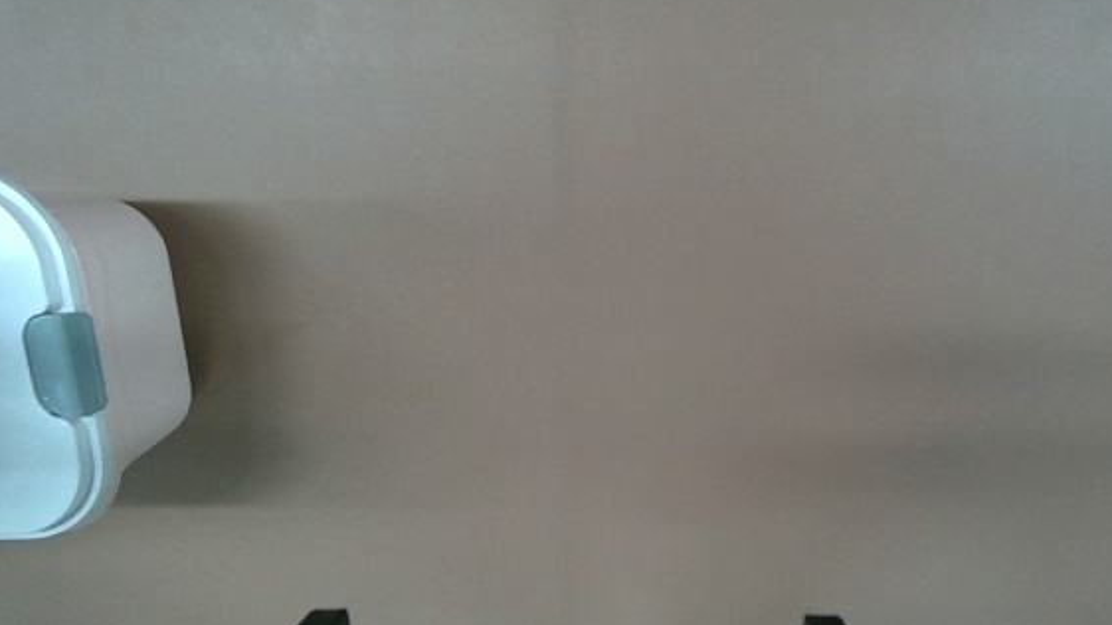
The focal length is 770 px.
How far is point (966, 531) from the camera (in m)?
0.650
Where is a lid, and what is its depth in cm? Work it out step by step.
Pixel: (58, 467)
Edges: (58, 224), (58, 531)
Size in the image = 531 - 224 = 307 px
True size ≈ 20.5 cm
Depth = focal length * true size / size in the image = 770 * 20.5 / 307 = 51.4 cm
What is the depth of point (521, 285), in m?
0.605
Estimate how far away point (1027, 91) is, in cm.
55.7
